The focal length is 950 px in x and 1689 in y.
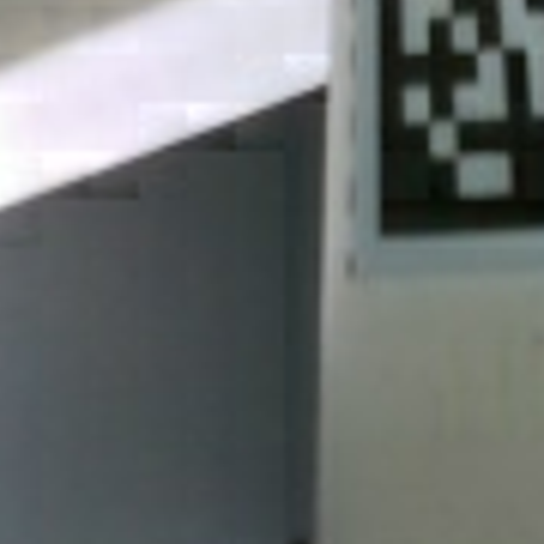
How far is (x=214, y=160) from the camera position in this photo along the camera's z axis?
0.835ft

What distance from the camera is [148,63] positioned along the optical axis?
0.201 metres

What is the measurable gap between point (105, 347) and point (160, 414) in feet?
0.074

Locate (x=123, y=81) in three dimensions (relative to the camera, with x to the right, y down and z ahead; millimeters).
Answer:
(-30, -22, 204)

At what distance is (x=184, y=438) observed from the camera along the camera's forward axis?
1.019 ft

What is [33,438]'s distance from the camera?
0.318 meters

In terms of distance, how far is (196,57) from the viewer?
0.651 ft

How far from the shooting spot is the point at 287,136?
0.812 feet

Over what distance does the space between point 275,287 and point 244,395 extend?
33mm

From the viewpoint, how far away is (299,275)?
270mm

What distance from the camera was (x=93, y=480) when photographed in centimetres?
32.5

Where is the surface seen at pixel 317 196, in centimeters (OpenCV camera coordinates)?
(1.2, -1.1, 25.6)

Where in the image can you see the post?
[480, 383]
